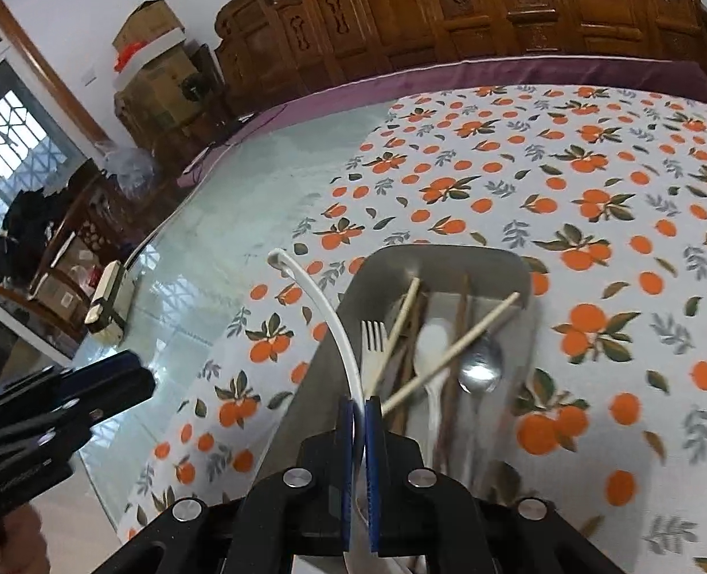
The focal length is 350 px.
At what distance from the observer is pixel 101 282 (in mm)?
539

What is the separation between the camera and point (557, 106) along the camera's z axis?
15.13 inches

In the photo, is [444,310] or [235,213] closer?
[444,310]

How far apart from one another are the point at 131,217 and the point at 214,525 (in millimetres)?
1612

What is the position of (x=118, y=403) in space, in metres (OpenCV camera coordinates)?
(-0.115, 0.054, 0.138)

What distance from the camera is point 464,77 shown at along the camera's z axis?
84.0cm

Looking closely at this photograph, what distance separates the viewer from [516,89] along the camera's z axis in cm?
45.6

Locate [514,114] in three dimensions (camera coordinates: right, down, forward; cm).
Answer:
(21.9, -24.4, 41.0)

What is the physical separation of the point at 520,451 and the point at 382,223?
26.2 centimetres

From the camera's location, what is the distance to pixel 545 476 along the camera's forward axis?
0.16 m

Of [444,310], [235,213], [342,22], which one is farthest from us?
[342,22]

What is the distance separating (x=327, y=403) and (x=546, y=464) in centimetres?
14.9

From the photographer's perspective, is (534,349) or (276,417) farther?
(276,417)

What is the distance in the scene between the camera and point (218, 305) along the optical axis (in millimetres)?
423

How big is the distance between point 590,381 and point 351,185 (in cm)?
36.1

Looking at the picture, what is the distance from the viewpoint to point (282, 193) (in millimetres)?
542

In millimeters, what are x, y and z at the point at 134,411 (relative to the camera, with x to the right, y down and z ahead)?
(-287, 154, 375)

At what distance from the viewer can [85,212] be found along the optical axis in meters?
0.93

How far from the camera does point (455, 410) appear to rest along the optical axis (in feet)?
0.68

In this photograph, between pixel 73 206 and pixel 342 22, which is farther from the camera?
pixel 342 22

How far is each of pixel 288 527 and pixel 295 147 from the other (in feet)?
2.27

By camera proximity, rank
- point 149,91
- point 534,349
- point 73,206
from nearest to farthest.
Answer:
point 534,349 → point 73,206 → point 149,91

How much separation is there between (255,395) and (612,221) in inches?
13.77
